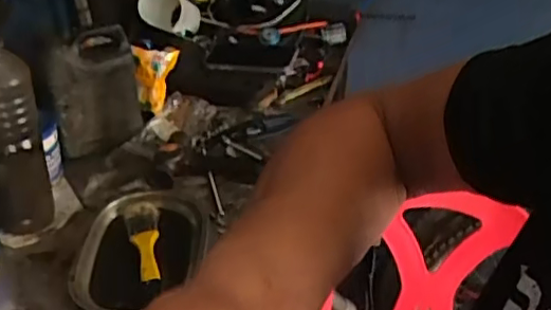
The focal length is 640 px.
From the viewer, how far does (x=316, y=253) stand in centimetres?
30.8

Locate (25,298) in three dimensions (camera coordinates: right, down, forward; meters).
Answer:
(-0.298, 0.172, 0.767)

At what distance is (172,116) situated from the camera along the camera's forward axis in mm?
1035

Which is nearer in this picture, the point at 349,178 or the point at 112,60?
the point at 349,178

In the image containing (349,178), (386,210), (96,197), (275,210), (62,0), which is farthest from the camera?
(62,0)

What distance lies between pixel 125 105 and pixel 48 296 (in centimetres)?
32.2

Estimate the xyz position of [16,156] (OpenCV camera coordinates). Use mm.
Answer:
(-313, 2, 784)

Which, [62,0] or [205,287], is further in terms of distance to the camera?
[62,0]

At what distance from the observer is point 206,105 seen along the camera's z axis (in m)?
1.052

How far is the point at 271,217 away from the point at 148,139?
735 mm

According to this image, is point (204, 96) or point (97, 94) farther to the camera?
point (204, 96)

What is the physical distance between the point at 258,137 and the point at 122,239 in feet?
0.905

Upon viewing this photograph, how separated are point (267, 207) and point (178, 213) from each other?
0.570 m

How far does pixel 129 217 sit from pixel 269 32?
0.478 m

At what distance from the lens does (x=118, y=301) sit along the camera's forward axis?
769 millimetres

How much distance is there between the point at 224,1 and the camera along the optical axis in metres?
1.274

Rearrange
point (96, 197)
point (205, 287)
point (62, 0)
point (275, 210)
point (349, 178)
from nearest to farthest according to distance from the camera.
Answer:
point (205, 287)
point (275, 210)
point (349, 178)
point (96, 197)
point (62, 0)

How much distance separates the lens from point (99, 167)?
96.6cm

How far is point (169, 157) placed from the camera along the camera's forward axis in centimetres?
93.3

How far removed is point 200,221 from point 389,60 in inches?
23.29

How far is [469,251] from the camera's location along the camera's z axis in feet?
3.403

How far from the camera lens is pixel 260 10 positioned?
51.49 inches

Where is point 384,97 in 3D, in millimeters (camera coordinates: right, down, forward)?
(73, -38, 427)
